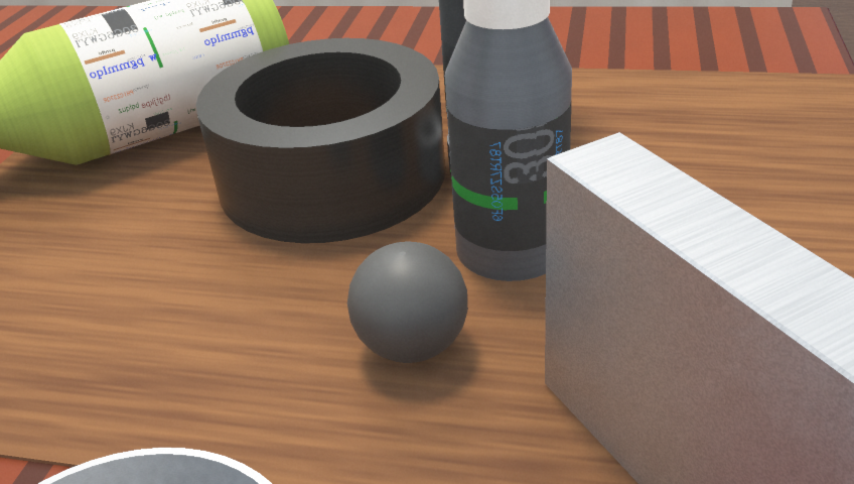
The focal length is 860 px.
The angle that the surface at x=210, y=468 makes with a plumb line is 0 degrees.
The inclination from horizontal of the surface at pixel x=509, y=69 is 66 degrees.
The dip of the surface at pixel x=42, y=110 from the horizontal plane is 76 degrees.
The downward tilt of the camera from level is 36 degrees.
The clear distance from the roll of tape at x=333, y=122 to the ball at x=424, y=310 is 5.4 cm.
